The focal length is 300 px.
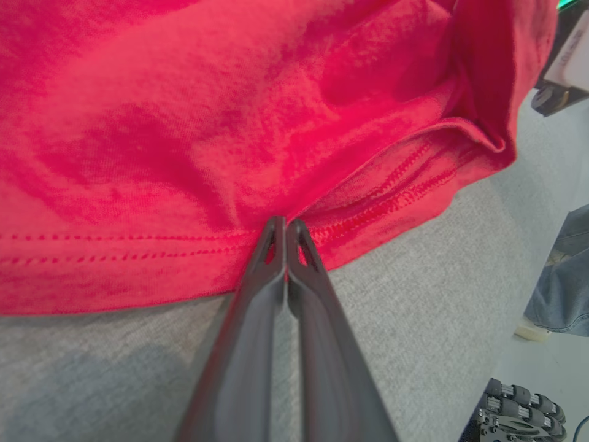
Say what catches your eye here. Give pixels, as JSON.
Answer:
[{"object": "stitched red hem", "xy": [69, 252]}]

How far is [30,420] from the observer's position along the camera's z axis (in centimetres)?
7.6

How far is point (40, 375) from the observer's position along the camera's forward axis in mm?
81

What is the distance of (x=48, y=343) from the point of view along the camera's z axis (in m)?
0.084

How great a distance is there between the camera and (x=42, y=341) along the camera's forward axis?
3.29 inches

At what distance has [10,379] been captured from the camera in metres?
0.076
